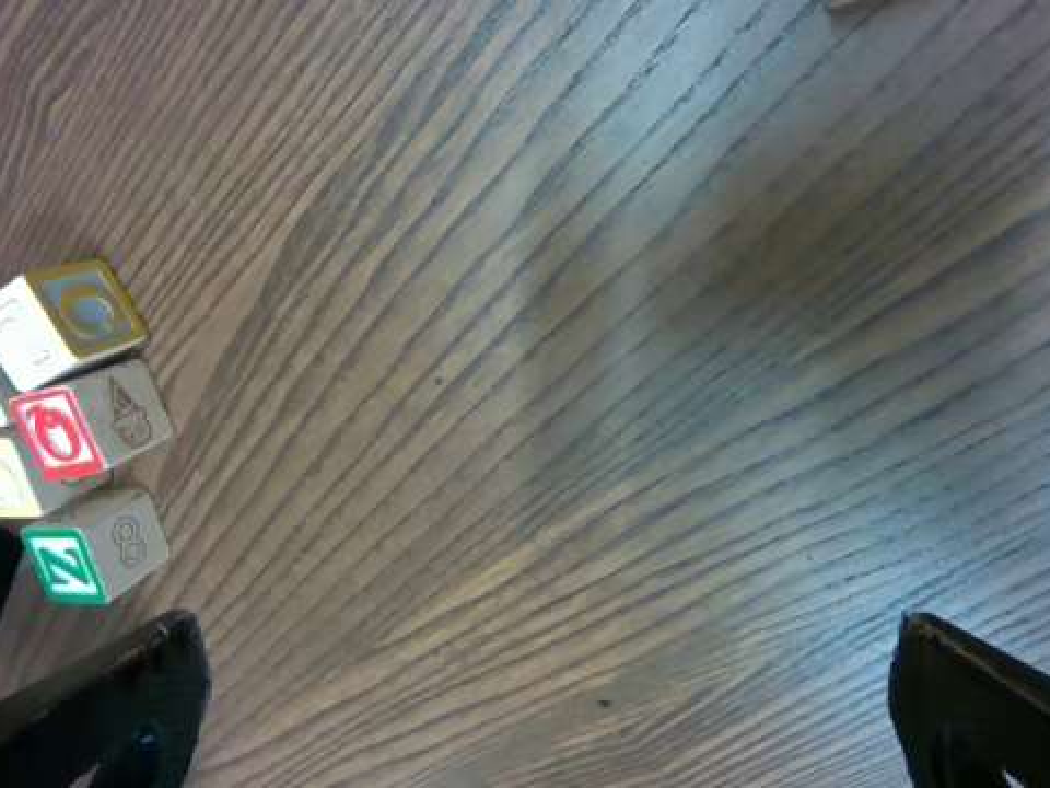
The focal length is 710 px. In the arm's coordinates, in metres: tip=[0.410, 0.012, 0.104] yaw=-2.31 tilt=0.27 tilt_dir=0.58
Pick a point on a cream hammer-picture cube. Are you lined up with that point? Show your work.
Cream hammer-picture cube: at (57, 320)
Where the gripper would land: (652, 382)
Error right in the picture ≈ -0.177 m
Error up in the picture ≈ 0.010 m
Picture right, in the arm's axes = (cos(yaw), sin(yaw)) = (cos(-2.31), sin(-2.31)) = (-0.674, -0.739)
Picture up, in the arm's axes = (-sin(yaw), cos(yaw)) = (0.739, -0.674)
Move = error right * picture right + error up * picture up = -0.177 * (-0.674, -0.739) + 0.010 * (0.739, -0.674) = (0.127, 0.124) m
New position = tip + move = (0.410, 0.012) + (0.127, 0.124) = (0.537, 0.136) m
Length of the move = sqrt(0.127^2 + 0.124^2) = 0.177 m
Lined up (within 0.02 m)? 0.177 >= 0.02, so no
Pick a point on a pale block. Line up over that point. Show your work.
Pale block: at (92, 419)
Where the gripper would land: (652, 382)
Error right in the picture ≈ -0.172 m
Error up in the picture ≈ -0.022 m
Picture right, in the arm's axes = (cos(yaw), sin(yaw)) = (cos(-2.31), sin(-2.31)) = (-0.674, -0.739)
Picture up, in the arm's axes = (-sin(yaw), cos(yaw)) = (0.739, -0.674)
Move = error right * picture right + error up * picture up = -0.172 * (-0.674, -0.739) + (-0.022) * (0.739, -0.674) = (0.100, 0.142) m
New position = tip + move = (0.410, 0.012) + (0.100, 0.142) = (0.510, 0.154) m
Length of the move = sqrt(0.100^2 + 0.142^2) = 0.174 m
Lined up already (within 0.02 m)? 0.174 >= 0.02, so no
